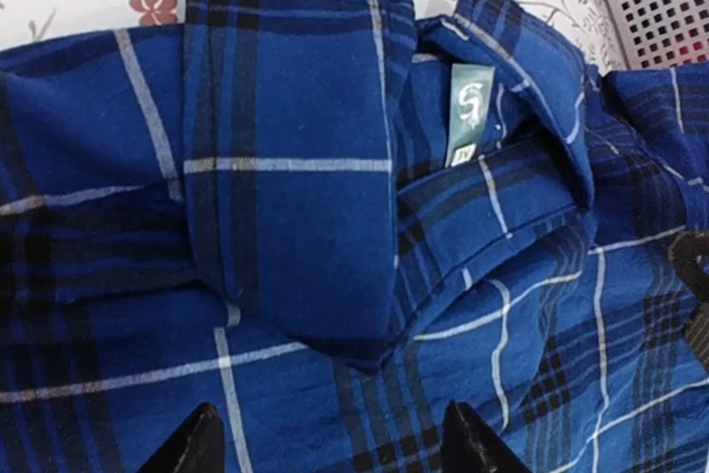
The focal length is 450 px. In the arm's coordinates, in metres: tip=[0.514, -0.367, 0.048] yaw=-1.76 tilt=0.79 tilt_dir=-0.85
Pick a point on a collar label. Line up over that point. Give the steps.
Collar label: pixel (471, 113)
Spot straight below the gripper: (265, 385)
Error right in the picture ≈ 0.064 m
Error up in the picture ≈ 0.090 m
Picture right, in the arm's axes = (cos(yaw), sin(yaw)) = (cos(-1.76), sin(-1.76)) = (-0.188, -0.982)
Picture up, in the arm's axes = (-sin(yaw), cos(yaw)) = (0.982, -0.188)
Move = error right × picture right + error up × picture up = 0.064 × (-0.188, -0.982) + 0.090 × (0.982, -0.188) = (0.076, -0.080) m
New position = tip + move = (0.514, -0.367) + (0.076, -0.080) = (0.590, -0.447) m
Length of the move = √(0.076² + (-0.080)²) = 0.110 m
Lined up to begin with (within 0.02 m)? 0.110 ≥ 0.02, so no
